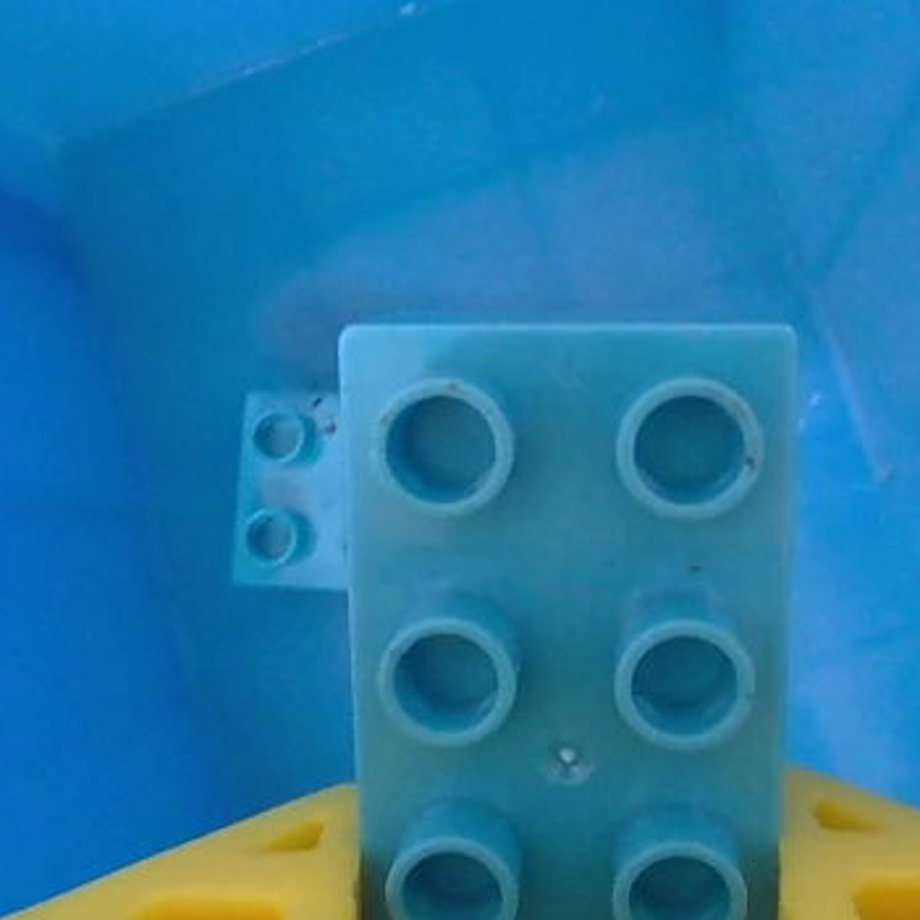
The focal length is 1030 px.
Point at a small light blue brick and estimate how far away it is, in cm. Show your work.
Location: (575, 491)
Endpoints: (357, 697), (782, 697)
Size in the image = 782 - 357 = 425 px
Physical size ≈ 3.0 cm
Distance from the camera = focal length · physical size / size in the image = 1030 · 3.0 / 425 = 7.3 cm
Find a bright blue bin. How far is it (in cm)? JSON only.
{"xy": [103, 106], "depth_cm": 18.8}
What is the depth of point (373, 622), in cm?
7.1
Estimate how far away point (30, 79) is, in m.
0.174
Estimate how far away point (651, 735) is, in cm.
6.8
